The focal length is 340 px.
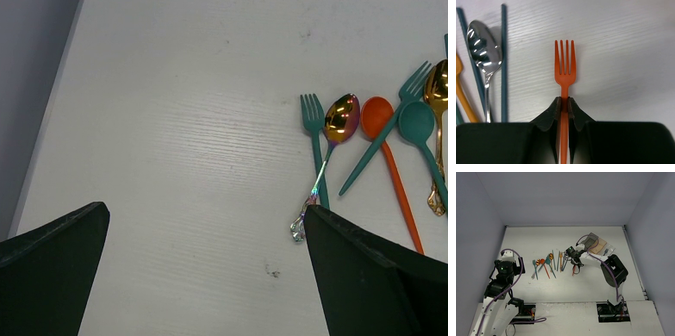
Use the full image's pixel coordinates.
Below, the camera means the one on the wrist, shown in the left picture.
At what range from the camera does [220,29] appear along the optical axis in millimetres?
402

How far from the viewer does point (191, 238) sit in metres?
0.350

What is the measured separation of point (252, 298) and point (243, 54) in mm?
268

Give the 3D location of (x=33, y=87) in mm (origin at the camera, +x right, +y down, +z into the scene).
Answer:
(-239, -101, 416)

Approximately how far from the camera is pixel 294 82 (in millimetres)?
381

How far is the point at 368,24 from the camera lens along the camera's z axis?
39.2 cm

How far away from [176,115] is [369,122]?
0.208 metres

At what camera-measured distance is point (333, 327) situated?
11.3 cm

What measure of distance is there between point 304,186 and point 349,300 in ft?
0.850

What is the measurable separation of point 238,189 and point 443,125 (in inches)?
9.02

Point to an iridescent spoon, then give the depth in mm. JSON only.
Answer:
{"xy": [340, 120], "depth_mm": 346}

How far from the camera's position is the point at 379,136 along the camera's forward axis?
351mm

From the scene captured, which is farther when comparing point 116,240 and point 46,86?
point 46,86

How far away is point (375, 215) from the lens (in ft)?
1.129

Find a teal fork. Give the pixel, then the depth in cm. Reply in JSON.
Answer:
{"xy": [312, 132], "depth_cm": 36.0}

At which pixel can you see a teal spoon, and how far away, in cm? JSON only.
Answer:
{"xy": [417, 122], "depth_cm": 35.2}

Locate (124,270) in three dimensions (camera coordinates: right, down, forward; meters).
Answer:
(-0.104, 0.107, 0.347)

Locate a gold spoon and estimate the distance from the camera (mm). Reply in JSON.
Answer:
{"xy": [443, 85], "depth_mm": 351}

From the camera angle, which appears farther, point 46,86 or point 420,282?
point 46,86

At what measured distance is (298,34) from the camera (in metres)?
0.394

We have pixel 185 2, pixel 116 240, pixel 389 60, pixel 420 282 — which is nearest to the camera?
pixel 420 282

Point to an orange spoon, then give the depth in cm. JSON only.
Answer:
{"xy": [377, 115], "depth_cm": 35.2}
